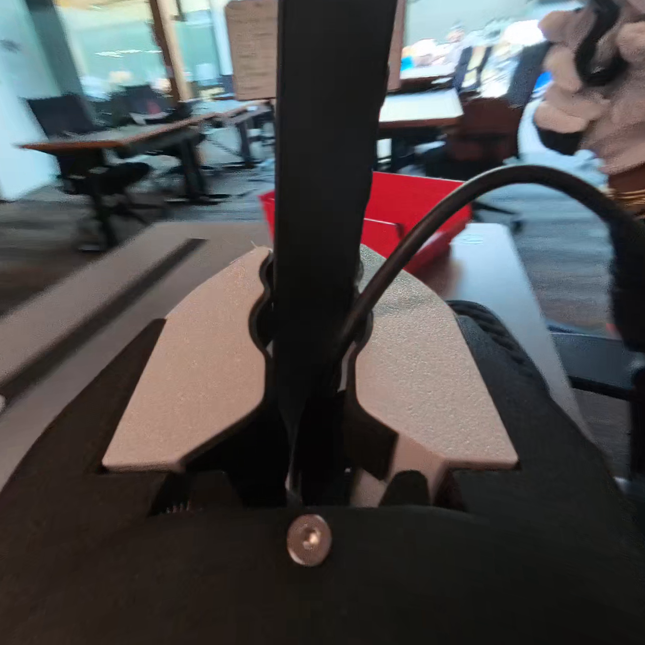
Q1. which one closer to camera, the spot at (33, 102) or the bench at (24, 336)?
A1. The closer one is the bench at (24, 336).

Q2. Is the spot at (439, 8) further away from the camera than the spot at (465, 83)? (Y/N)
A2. Y

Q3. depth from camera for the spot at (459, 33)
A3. The camera is 4.40 meters from the spot at (459, 33).

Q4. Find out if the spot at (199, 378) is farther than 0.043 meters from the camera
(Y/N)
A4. Y

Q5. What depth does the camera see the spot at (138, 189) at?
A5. Approximately 3.87 meters.

